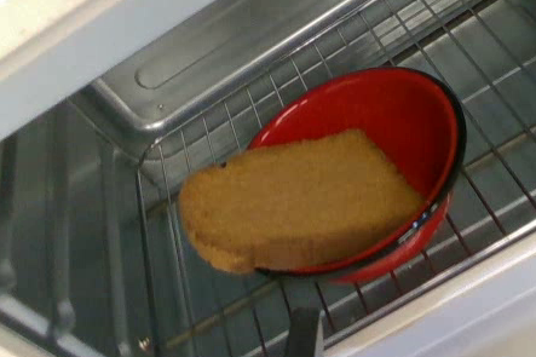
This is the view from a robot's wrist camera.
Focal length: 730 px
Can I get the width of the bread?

13.2 centimetres

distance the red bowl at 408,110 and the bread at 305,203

9.2 centimetres

